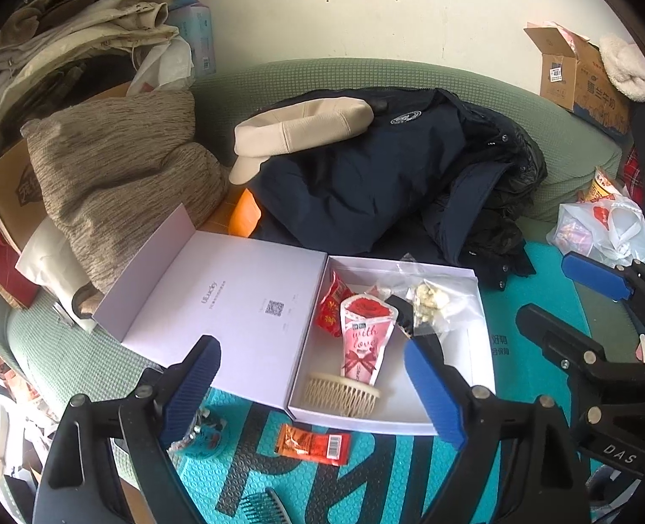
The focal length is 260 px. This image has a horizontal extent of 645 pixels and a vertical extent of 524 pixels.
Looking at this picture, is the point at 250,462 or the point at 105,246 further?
the point at 105,246

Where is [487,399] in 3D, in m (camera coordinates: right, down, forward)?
(0.053, 0.044, 0.063)

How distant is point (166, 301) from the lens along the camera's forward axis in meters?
0.298

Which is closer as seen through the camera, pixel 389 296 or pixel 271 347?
pixel 271 347

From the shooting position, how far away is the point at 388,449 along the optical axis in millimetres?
233

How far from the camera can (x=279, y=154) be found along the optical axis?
334 millimetres

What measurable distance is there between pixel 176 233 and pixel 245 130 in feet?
0.607

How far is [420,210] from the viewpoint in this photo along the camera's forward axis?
382mm

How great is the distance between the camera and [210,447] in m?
0.210

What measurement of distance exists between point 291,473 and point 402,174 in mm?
376

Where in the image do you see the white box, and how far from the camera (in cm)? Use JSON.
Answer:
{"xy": [216, 304], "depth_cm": 30.2}

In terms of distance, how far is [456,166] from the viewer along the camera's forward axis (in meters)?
0.326

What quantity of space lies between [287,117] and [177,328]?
1.233 feet

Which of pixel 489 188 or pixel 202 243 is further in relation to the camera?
pixel 202 243

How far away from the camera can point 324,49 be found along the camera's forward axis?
523 mm

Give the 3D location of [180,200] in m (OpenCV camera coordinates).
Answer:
(-0.223, -0.098, 0.362)

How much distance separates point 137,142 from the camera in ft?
0.985

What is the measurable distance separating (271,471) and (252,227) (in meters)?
0.333
